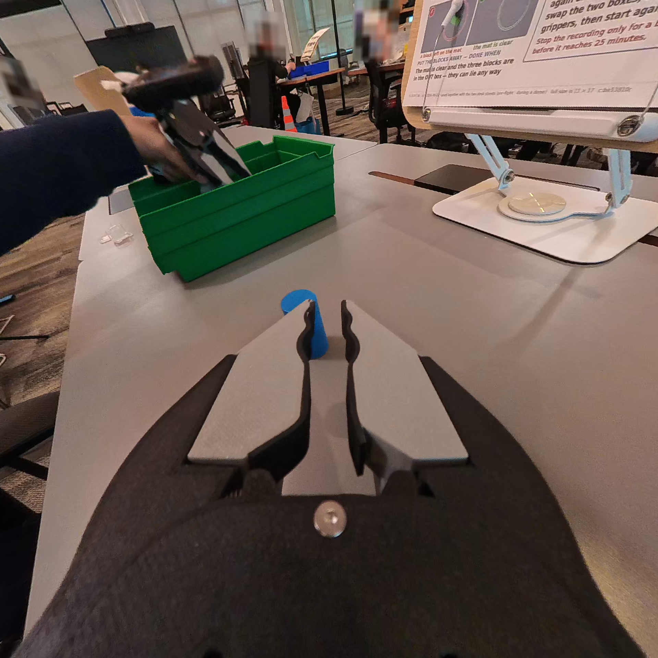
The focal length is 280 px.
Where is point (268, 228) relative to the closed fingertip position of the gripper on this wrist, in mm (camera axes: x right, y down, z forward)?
(-91, -138, 264)

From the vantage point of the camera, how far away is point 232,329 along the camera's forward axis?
1.019 ft

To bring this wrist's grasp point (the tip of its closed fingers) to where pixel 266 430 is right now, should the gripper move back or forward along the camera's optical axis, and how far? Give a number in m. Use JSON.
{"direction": "back", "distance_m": 0.083}

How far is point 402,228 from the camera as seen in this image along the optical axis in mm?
403

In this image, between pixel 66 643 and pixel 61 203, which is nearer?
pixel 66 643

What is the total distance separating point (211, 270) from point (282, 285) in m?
0.13

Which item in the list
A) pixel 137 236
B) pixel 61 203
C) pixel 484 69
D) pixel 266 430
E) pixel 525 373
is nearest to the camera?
pixel 266 430

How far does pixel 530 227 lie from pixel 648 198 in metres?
0.15

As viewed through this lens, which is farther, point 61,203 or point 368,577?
point 61,203

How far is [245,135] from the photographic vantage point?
1210 millimetres

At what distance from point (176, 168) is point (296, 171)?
0.609ft

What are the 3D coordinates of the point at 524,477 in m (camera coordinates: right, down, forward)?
(0.043, 0.032, 0.060)

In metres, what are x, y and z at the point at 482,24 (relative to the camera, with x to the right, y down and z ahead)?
(0.145, -0.289, 0.262)

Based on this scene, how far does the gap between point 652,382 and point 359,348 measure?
0.767 ft

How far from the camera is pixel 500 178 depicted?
15.93 inches

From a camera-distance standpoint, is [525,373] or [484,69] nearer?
[525,373]

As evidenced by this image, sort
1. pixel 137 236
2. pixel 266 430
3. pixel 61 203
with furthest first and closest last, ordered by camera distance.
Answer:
pixel 137 236, pixel 61 203, pixel 266 430

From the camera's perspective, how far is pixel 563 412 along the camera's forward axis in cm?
18.7

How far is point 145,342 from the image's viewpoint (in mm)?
321

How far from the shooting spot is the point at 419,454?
6.5 centimetres

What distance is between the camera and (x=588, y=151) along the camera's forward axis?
1.95 m

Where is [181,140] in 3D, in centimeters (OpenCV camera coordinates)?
(-19.7, -25.1, 36.8)

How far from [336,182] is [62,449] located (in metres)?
0.60

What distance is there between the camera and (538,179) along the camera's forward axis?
1.438ft

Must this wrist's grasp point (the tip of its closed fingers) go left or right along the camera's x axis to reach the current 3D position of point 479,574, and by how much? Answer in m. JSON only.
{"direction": "right", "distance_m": 0.024}

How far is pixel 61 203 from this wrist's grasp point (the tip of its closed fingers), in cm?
41.2

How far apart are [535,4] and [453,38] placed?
0.08 meters
